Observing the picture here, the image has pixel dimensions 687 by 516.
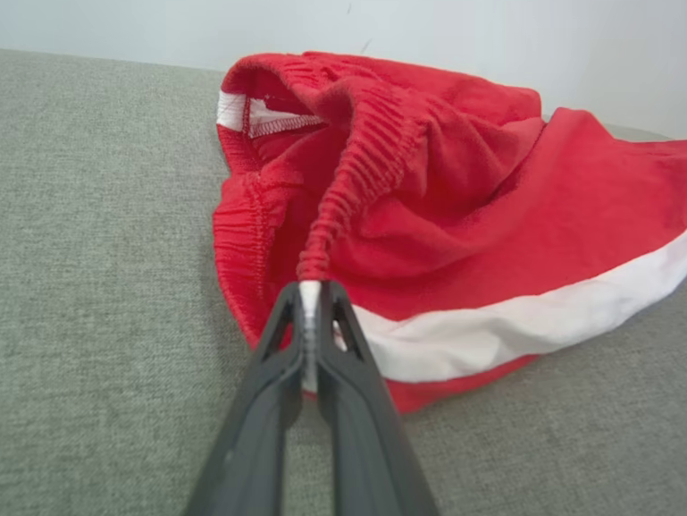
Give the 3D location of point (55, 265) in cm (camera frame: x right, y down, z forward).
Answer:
(-9.8, 0.2, 13.7)

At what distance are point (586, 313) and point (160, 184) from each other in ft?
0.616

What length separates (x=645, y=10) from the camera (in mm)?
623

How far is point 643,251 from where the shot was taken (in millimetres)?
215

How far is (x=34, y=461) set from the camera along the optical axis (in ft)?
0.312

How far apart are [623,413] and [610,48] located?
2.137 ft

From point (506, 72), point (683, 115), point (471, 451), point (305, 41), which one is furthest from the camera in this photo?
point (683, 115)

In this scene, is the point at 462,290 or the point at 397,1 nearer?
the point at 462,290

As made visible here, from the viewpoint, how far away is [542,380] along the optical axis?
169 mm

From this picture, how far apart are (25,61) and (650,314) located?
1.256 ft

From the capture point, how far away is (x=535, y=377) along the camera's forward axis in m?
0.169

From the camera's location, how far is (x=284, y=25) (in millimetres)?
485

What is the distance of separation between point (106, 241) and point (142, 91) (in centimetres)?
14.2

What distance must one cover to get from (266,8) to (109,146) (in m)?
0.347

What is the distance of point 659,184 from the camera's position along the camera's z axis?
24.6 centimetres

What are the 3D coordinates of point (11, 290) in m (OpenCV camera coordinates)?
(-0.106, 0.010, 0.125)

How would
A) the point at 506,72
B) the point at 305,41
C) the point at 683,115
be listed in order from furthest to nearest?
1. the point at 683,115
2. the point at 506,72
3. the point at 305,41

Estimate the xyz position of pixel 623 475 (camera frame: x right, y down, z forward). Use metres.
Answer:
(0.097, 0.076, 0.150)

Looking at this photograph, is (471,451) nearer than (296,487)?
No

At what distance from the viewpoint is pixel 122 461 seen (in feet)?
0.335

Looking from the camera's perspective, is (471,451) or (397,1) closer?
(471,451)

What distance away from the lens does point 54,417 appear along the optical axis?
10.4 centimetres

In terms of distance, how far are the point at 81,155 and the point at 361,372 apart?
0.578 feet
